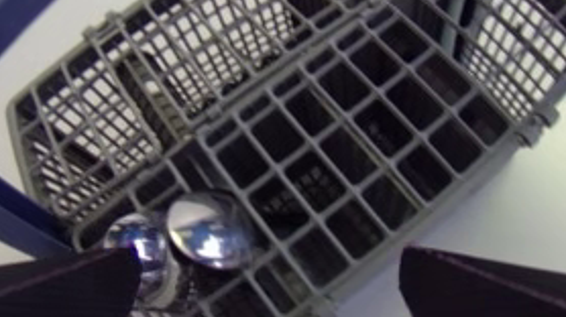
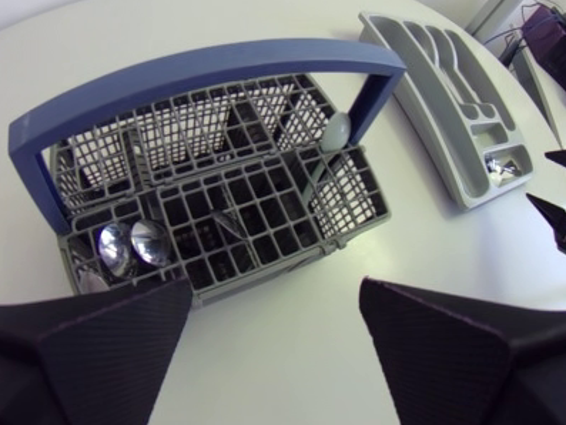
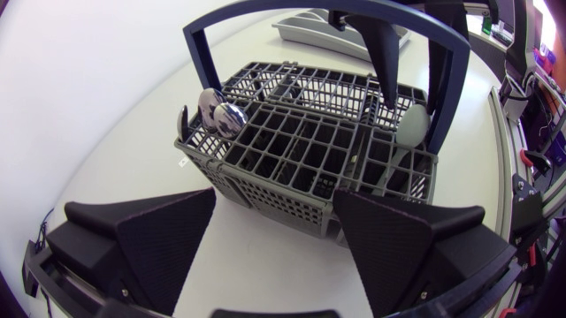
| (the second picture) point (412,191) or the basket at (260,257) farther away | point (412,191) |
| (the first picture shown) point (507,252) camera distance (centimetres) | 23.6 |
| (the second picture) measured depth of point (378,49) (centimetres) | 15.8 |
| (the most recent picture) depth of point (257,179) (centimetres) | 14.1 |
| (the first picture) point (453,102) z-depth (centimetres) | 15.5 |
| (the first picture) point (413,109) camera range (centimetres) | 16.0 |
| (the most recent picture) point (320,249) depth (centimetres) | 19.9 |
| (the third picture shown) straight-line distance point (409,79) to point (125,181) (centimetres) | 63.7 |
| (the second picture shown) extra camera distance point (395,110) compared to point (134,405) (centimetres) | 38.9 |
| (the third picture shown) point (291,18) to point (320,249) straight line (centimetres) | 62.3 |
